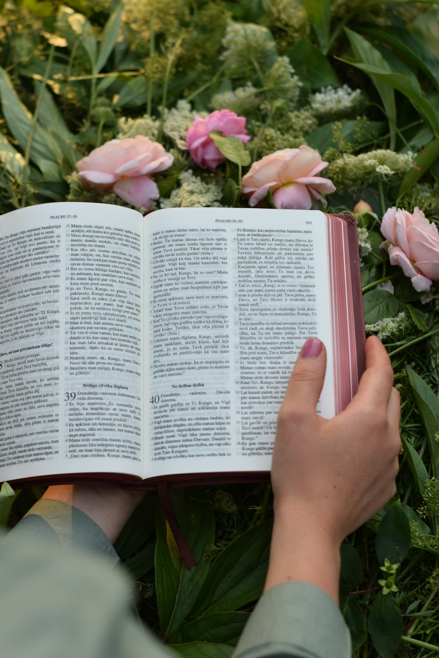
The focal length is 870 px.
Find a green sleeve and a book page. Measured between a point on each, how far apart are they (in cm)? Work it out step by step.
Green sleeve: pixel (64, 528), depth ≈ 68.5 cm
Book page: pixel (229, 331), depth ≈ 68.6 cm
Offset in the image plane ≈ 20.2 cm
Depth offset = 68.6 - 68.5 = 0.1 cm
Straight-line distance = sqrt(offset in the image plane^2 + depth offset^2) = sqrt(20.2^2 + 0.1^2) = 20.2 cm
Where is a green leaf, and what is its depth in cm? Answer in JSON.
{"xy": [172, 564], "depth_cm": 69.7}
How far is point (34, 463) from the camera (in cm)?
65.9
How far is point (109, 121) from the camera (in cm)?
87.7
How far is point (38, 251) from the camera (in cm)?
69.6
